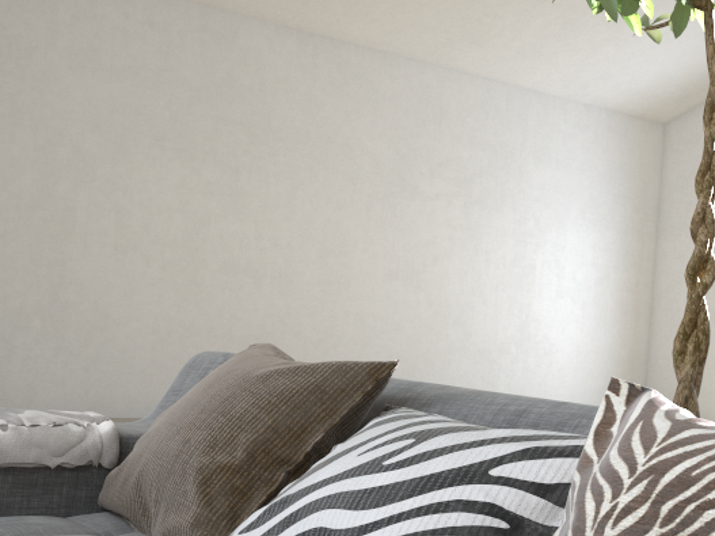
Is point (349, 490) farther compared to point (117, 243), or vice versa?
point (117, 243)

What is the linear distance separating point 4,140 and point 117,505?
586 cm

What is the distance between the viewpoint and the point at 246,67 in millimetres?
8465

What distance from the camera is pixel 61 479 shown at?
2.14 m

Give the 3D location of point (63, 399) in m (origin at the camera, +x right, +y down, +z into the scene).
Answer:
(-1.82, 0.82, 7.75)

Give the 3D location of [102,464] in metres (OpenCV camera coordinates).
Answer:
(-0.44, 0.35, 2.17)

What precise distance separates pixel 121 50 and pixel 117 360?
1.98 m

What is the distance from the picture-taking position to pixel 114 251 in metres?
7.93

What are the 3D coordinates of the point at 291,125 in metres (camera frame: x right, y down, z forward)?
(-0.46, -1.01, 8.68)

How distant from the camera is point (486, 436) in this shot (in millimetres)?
1486

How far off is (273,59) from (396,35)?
979 mm

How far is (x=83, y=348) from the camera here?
782cm

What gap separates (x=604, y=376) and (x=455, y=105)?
9.44ft

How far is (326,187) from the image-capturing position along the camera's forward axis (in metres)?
8.85

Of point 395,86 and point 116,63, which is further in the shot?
point 395,86

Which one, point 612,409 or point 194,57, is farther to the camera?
point 194,57

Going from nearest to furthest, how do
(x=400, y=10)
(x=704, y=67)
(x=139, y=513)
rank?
1. (x=139, y=513)
2. (x=400, y=10)
3. (x=704, y=67)

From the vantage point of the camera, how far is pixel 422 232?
938 centimetres

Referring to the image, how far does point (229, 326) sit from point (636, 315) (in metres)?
4.20

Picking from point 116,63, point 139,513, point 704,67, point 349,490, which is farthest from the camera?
point 704,67

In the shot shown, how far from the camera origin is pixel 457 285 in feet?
31.5

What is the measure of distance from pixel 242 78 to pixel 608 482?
24.9 feet

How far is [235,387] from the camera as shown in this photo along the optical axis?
1.92 meters
